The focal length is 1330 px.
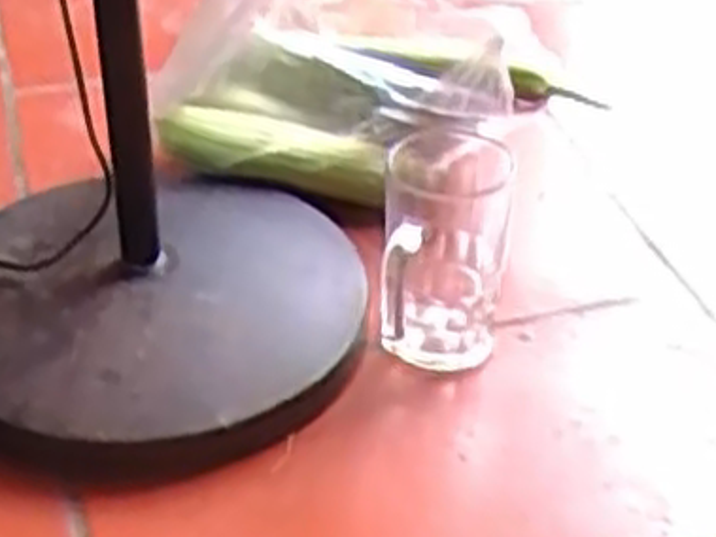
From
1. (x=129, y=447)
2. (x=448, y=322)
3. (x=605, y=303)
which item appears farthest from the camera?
(x=605, y=303)

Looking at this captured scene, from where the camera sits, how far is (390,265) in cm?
77.2

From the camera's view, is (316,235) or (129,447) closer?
(129,447)

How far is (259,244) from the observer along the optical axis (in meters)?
0.845

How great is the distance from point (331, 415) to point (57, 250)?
20.4 centimetres

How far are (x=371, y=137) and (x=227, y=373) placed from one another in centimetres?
24.1

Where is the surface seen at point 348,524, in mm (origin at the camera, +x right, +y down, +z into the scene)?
(-5, 137, 711)

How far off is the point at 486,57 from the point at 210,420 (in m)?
0.324

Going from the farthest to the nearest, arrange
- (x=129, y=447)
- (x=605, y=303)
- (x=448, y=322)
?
(x=605, y=303) → (x=448, y=322) → (x=129, y=447)

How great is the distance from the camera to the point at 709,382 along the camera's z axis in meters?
0.798

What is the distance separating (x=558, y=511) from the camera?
2.318ft

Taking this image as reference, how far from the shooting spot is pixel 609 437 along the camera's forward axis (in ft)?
2.503

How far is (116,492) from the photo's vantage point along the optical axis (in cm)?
71.8

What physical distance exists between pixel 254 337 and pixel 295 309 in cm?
4.0

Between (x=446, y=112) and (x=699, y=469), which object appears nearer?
(x=699, y=469)

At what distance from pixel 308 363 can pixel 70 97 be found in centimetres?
39.4

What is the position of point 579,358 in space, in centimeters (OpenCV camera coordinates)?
(13.9, 5.7, 83.5)

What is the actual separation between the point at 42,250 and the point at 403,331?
9.35 inches

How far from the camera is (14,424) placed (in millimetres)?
736

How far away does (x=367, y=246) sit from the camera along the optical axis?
0.914 meters

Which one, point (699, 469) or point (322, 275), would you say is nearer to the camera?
point (699, 469)

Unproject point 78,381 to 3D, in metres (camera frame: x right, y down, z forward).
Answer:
(-0.158, 0.064, 0.752)

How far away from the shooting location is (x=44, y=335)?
2.538 ft
